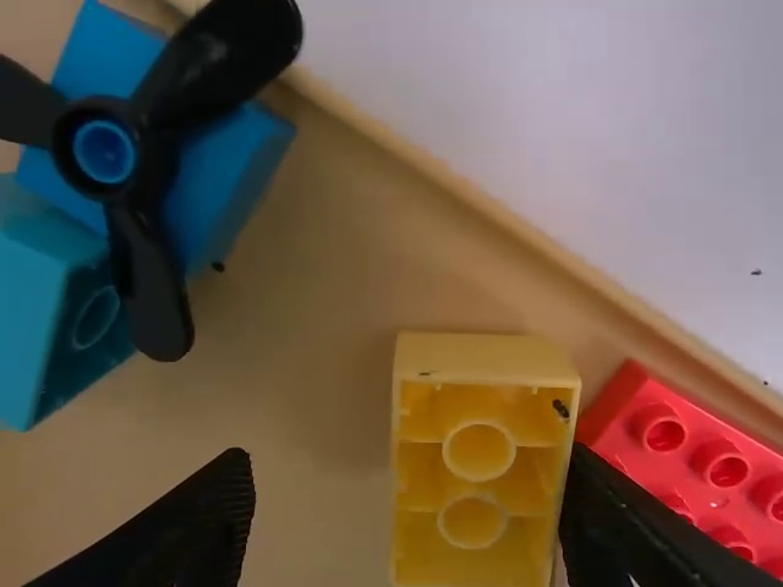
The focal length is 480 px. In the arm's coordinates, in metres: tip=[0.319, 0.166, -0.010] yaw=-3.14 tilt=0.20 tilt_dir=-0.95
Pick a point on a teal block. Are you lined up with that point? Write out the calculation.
Teal block: at (38, 306)
Spot straight below the gripper: (404, 471)
Gap right in the image: about -0.055 m
Gap up in the image: about 0.039 m
Image right, in the arm's axes = (cos(yaw), sin(yaw)) = (cos(-3.14), sin(-3.14)) = (-1.000, -0.002)
Image up, in the arm's axes = (-sin(yaw), cos(yaw)) = (0.002, -1.000)
Move = gap right * image right + gap up * image up = -0.055 * (-1.000, -0.002) + 0.039 * (0.002, -1.000) = (0.055, -0.039) m
Goal = tip + move = (0.319, 0.166) + (0.055, -0.039) = (0.374, 0.127) m
Distance to move = sqrt(0.055^2 + (-0.039)^2) = 0.067 m
Lined up (within 0.02 m)? 0.067 >= 0.02, so no
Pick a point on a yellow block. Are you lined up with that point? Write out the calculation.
Yellow block: at (476, 459)
Spot straight below the gripper: (404, 471)
Gap right in the image: about 0.014 m
Gap up in the image: about 0.009 m
Image right, in the arm's axes = (cos(yaw), sin(yaw)) = (cos(-3.14), sin(-3.14)) = (-1.000, -0.002)
Image up, in the arm's axes = (-sin(yaw), cos(yaw)) = (0.002, -1.000)
Move = gap right * image right + gap up * image up = 0.014 * (-1.000, -0.002) + 0.009 * (0.002, -1.000) = (-0.014, -0.009) m
Goal = tip + move = (0.319, 0.166) + (-0.014, -0.009) = (0.305, 0.157) m
Distance to move = sqrt((-0.014)^2 + (-0.009)^2) = 0.017 m
Lined up (within 0.02 m)? 0.017 < 0.02, so yes
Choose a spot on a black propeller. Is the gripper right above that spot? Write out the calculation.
Black propeller: at (159, 221)
Spot straight below the gripper: (404, 471)
Gap right in the image: about -0.040 m
Gap up in the image: about 0.050 m
Image right, in the arm's axes = (cos(yaw), sin(yaw)) = (cos(-3.14), sin(-3.14)) = (-1.000, -0.002)
Image up, in the arm's axes = (-sin(yaw), cos(yaw)) = (0.002, -1.000)
Move = gap right * image right + gap up * image up = -0.040 * (-1.000, -0.002) + 0.050 * (0.002, -1.000) = (0.040, -0.050) m
Goal = tip + move = (0.319, 0.166) + (0.040, -0.050) = (0.359, 0.116) m
Distance to move = sqrt(0.040^2 + (-0.050)^2) = 0.064 m
Lined up (within 0.02 m)? 0.064 >= 0.02, so no
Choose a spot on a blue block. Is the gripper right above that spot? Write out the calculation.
Blue block: at (92, 55)
Spot straight below the gripper: (404, 471)
Gap right in the image: about -0.047 m
Gap up in the image: about 0.076 m
Image right, in the arm's axes = (cos(yaw), sin(yaw)) = (cos(-3.14), sin(-3.14)) = (-1.000, -0.002)
Image up, in the arm's axes = (-sin(yaw), cos(yaw)) = (0.002, -1.000)
Move = gap right * image right + gap up * image up = -0.047 * (-1.000, -0.002) + 0.076 * (0.002, -1.000) = (0.047, -0.076) m
Goal = tip + move = (0.319, 0.166) + (0.047, -0.076) = (0.366, 0.090) m
Distance to move = sqrt(0.047^2 + (-0.076)^2) = 0.089 m
Lined up (within 0.02 m)? 0.089 >= 0.02, so no
